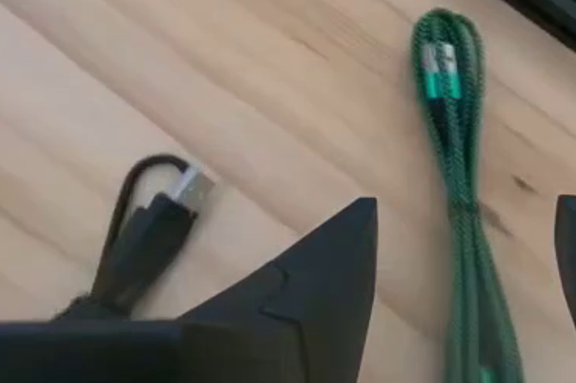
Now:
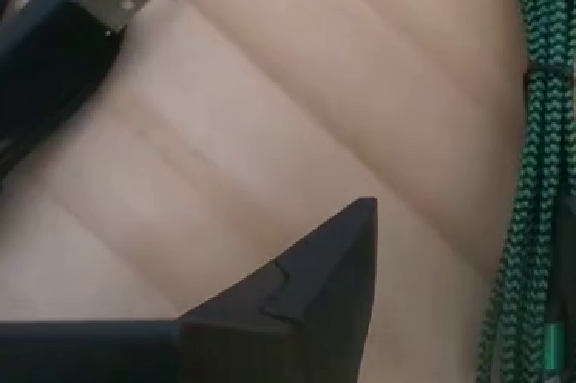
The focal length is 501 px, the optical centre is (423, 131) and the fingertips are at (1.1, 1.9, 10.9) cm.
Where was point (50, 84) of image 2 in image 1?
[159, 250]
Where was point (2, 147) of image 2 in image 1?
[131, 292]
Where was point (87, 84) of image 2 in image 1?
[178, 246]
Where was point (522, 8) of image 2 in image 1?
[440, 164]
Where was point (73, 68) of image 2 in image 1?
[172, 239]
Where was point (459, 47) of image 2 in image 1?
[404, 194]
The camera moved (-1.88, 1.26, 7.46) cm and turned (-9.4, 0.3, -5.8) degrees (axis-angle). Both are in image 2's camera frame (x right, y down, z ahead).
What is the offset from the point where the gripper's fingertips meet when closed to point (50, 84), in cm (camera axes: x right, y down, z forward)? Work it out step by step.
Same point in image 1: (159, 250)
Lens distortion: small
Corrected for the turn = (159, 250) rotated by (9.4, -0.3, 5.8) degrees = (155, 139)
Disparity in x = 155 - 50 = 105 px
Pixels from centre = 155 - 423 = -268 px
Depth = (focal length × move right - pixels from centre × move ahead) / disparity = (501 × (-1.88) - (-268) × 7.46) / 105 = (-941.88 - (-1999.28)) / 105 = 1057.4 / 105 = 10.1 cm
Right of the camera = (x - centre x) × depth / focal length = (50 - 423) × 10.1 / 501 = -7.5 cm
Down from the camera = (y - centre y) × depth / focal length = (84 - 131) × 10.1 / 501 = -0.9 cm
Offset = (right, down, depth) - fingertips = (-7.5, -0.9, 10.1) - (1.1, 1.9, 10.9) = (-8.6, -2.8, -0.8) cm
Would closing now pinch that exact spot? no
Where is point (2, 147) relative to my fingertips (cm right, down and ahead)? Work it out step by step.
Same point in image 1: (131, 292)
Lens distortion: small
Corrected for the turn = (131, 292) rotated by (9.4, -0.3, 5.8) degrees = (127, 177)
Disparity in x = 127 - 2 = 125 px
Pixels from centre = 127 - 423 = -296 px
Depth = (focal length × move right - pixels from centre × move ahead) / disparity = (501 × (-1.88) - (-296) × 7.46) / 125 = (-941.88 - (-2208.16)) / 125 = 1266.28 / 125 = 10.1 cm
Right of the camera = (x - centre x) × depth / focal length = (2 - 423) × 10.1 / 501 = -8.5 cm
Down from the camera = (y - centre y) × depth / focal length = (147 - 131) × 10.1 / 501 = 0.3 cm
Offset = (right, down, depth) - fingertips = (-8.5, 0.3, 10.1) - (1.1, 1.9, 10.9) = (-9.6, -1.6, -0.8) cm
Would closing now pinch that exact spot? no
